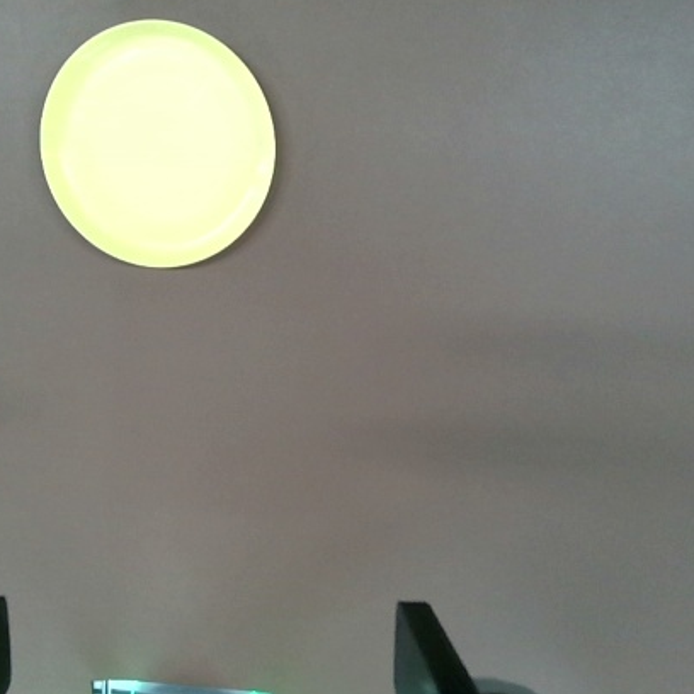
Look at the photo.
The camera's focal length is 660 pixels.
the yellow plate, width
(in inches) Roughly 7.3 inches
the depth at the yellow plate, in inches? Roughly 20.5 inches
